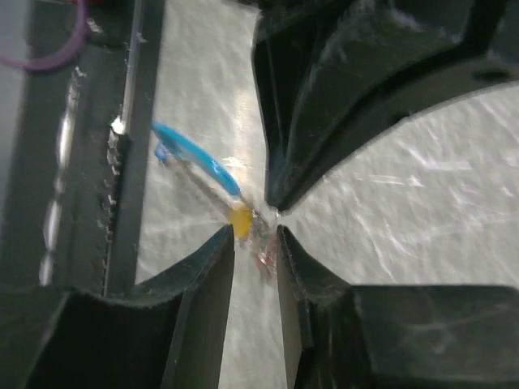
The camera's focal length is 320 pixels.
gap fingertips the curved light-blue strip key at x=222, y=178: 4.4 cm
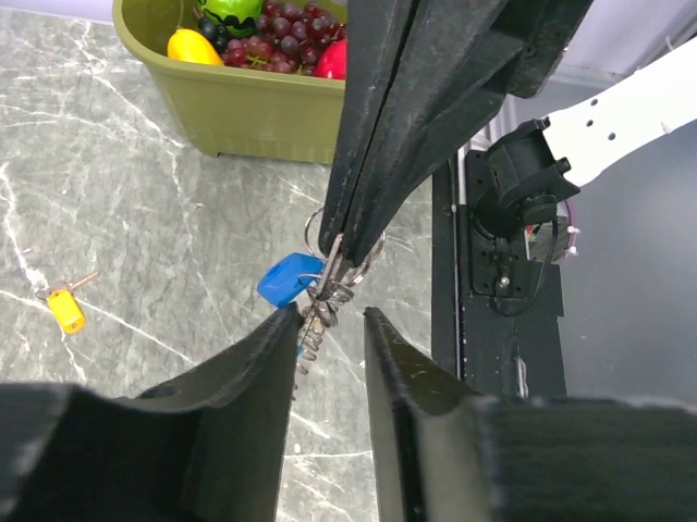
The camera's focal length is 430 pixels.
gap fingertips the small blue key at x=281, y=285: 2.5 cm
